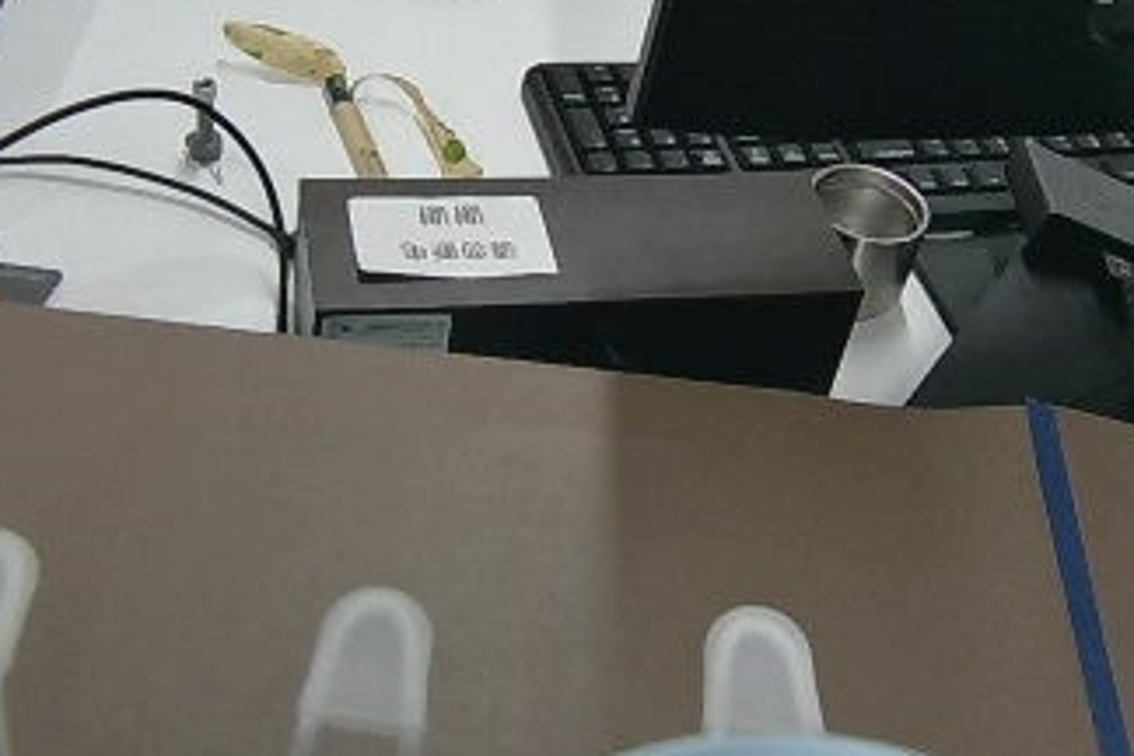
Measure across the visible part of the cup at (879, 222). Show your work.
Actual span ~ 6.1 cm
Edge pixels: (861, 167), (902, 289)
Span in the image = sqrt((902 - 861)**2 + (289 - 167)**2) = 129 px
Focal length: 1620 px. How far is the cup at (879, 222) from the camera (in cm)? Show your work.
Distance = focal length * actual span / span in the image = 1620 * 6.1 / 129 = 76.6 cm
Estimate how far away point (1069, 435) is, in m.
0.56
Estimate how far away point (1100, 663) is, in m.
0.49
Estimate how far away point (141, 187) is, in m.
0.75
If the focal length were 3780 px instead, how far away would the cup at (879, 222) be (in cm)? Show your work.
Distance = focal length * actual span / span in the image = 3780 * 6.1 / 129 = 178.7 cm
